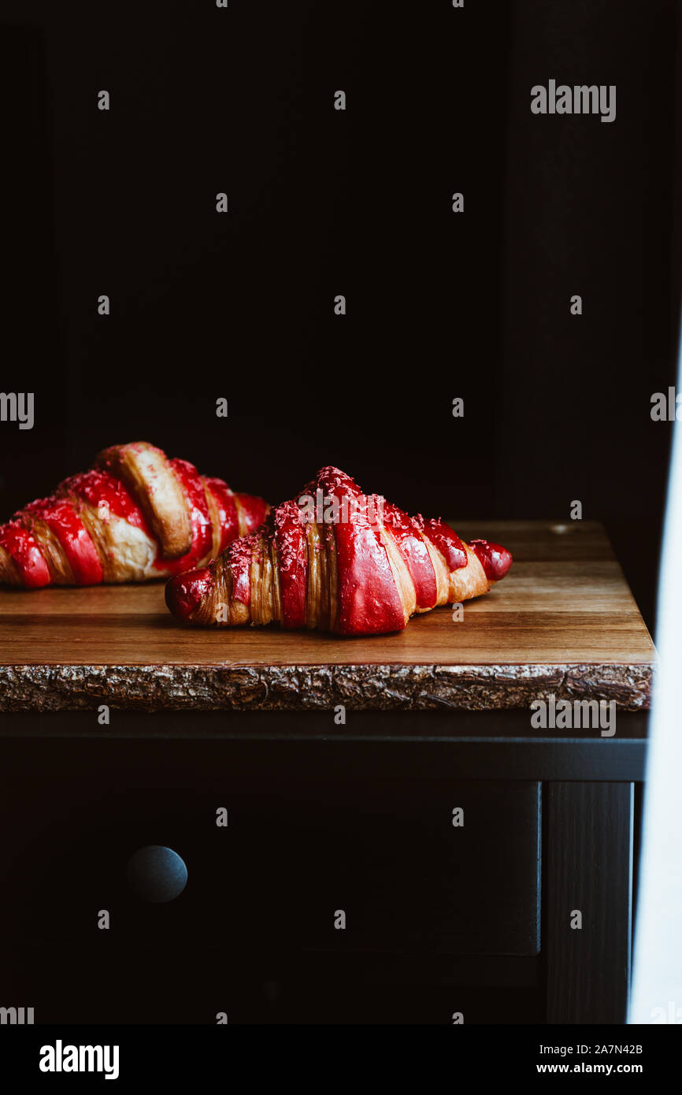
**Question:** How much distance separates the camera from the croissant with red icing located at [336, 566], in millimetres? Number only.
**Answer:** 730

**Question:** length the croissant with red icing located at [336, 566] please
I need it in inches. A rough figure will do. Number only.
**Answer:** 6

